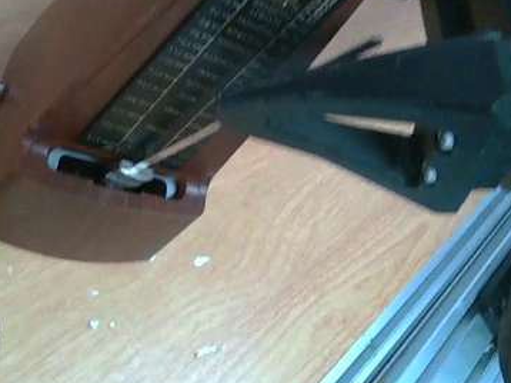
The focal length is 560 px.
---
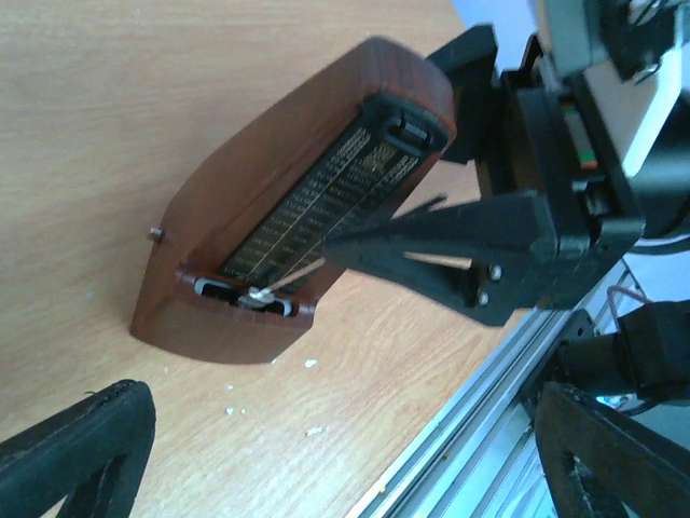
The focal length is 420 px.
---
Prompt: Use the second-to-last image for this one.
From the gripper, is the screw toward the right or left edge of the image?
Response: Right.

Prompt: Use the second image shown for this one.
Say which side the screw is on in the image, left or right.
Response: Right.

